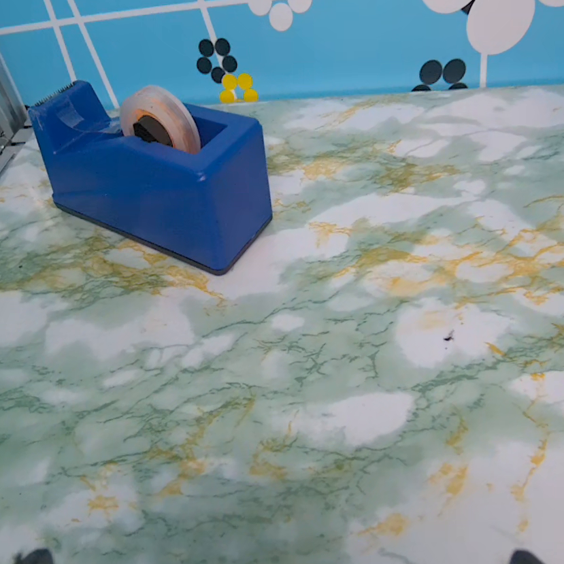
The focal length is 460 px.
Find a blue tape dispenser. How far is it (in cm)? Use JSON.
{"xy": [174, 188], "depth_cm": 26.2}
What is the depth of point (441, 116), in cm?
39.6
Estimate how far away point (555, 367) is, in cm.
22.5
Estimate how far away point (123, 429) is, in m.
0.235
